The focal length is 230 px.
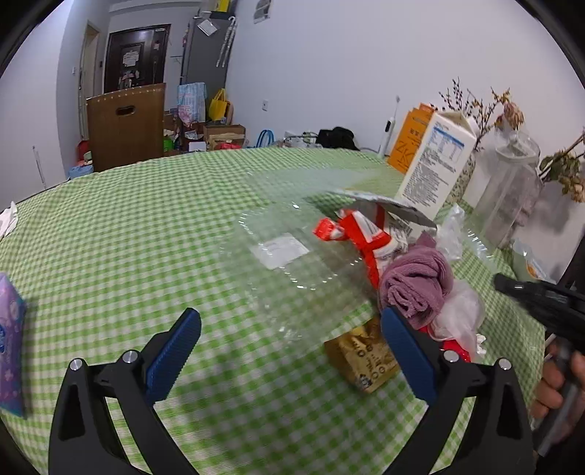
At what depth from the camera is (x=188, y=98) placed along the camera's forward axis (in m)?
1.779

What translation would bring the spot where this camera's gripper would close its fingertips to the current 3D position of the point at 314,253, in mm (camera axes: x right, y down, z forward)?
(19, -29, 42)

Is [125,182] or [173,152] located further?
[173,152]

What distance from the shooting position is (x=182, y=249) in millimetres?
230

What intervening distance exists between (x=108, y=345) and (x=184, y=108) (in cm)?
253.0

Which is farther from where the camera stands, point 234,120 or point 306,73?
point 234,120

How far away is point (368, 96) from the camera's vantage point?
0.793 metres

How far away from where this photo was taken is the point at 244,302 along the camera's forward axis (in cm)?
19.7

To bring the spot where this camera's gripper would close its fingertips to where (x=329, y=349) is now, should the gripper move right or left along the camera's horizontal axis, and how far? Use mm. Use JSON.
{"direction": "right", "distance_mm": 33}

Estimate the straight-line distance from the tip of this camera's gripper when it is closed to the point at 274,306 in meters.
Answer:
0.073

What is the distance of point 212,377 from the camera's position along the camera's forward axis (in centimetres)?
13.9

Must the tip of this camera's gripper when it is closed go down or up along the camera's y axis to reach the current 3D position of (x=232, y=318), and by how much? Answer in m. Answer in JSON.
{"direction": "down", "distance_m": 0.027}

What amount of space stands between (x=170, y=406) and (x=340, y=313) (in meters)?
0.171

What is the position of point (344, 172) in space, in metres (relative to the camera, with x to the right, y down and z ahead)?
(0.127, -0.176, 0.500)

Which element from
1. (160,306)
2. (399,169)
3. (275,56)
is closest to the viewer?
(160,306)

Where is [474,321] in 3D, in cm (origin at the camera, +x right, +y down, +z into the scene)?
(18.3, 7.4, 15.8)

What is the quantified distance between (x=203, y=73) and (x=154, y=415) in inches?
117.08

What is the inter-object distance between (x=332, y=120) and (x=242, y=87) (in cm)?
139.0

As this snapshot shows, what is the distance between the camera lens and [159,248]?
223 mm

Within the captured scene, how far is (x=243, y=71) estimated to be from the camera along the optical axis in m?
1.699

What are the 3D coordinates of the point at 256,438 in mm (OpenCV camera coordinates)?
(-23, 131, 110)

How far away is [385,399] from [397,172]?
2.169 feet

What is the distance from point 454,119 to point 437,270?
21.4 cm

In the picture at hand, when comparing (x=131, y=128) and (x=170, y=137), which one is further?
(x=170, y=137)

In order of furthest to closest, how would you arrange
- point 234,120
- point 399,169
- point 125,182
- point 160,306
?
point 234,120, point 399,169, point 125,182, point 160,306

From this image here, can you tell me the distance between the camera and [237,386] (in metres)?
0.138

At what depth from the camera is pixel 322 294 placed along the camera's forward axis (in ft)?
0.498
